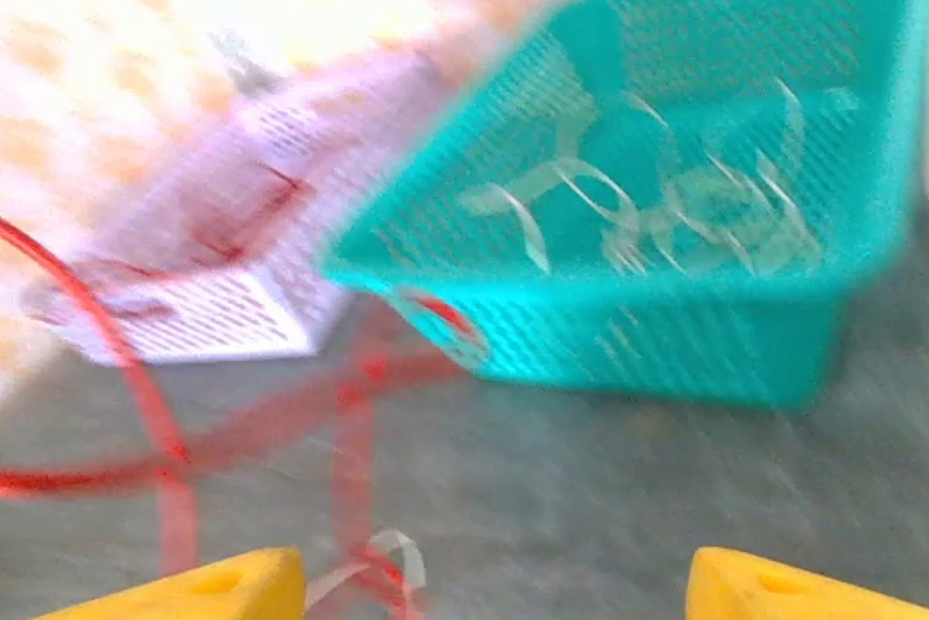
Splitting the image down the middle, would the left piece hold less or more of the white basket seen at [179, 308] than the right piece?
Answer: more
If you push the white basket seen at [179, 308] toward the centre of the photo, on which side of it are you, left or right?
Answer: left
